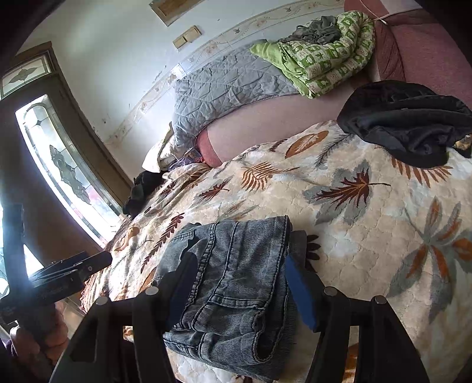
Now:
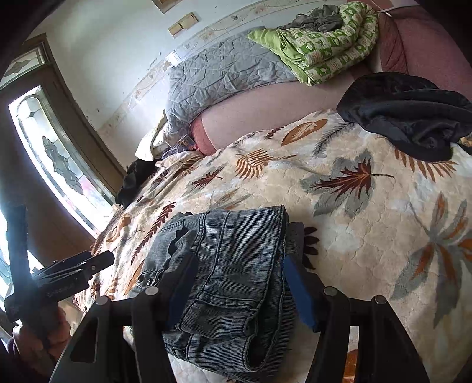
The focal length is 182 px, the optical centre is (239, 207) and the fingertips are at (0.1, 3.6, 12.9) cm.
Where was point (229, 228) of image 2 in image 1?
[238, 237]
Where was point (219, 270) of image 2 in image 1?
[229, 275]
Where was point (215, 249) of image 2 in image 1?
[225, 256]
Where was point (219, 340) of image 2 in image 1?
[230, 337]
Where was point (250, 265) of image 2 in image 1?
[257, 270]
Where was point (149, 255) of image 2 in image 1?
[161, 263]
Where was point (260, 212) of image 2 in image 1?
[266, 222]
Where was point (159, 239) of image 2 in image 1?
[171, 247]
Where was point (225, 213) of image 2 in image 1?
[234, 223]
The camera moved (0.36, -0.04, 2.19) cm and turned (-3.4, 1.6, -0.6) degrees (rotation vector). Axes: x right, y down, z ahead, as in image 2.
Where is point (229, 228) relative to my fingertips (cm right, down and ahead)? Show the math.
Same point in image 1: (238, 237)
Lens distortion: small
Without the rotation = (238, 237) rotated by (3.4, -1.6, 0.6) degrees = (233, 226)
Parallax in x = 233 - 229 = 4 px, too small to triangulate
Depth: about 21.6 cm
Right of the camera = (x - centre x) * depth / focal length = (229 - 239) * 21.6 / 182 = -1.2 cm
Down from the camera = (y - centre y) * depth / focal length = (228 - 207) * 21.6 / 182 = 2.5 cm
Offset = (right, down, depth) - fingertips = (-1.2, 2.5, 21.6) - (0.1, 3.6, 12.9) = (-1.3, -1.1, 8.7) cm
Between the fingers? no
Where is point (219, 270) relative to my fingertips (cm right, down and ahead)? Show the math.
Same point in image 1: (229, 275)
Lens distortion: small
Without the rotation = (229, 275) rotated by (3.4, -1.6, 0.6) degrees = (223, 263)
Parallax in y = 263 - 270 = -7 px, too small to triangulate
Depth: about 19.4 cm
Right of the camera: about -2.3 cm
Down from the camera: about 7.0 cm
Offset = (right, down, depth) - fingertips = (-2.3, 7.0, 19.4) - (0.1, 3.6, 12.9) = (-2.4, 3.4, 6.5) cm
Between the fingers? no
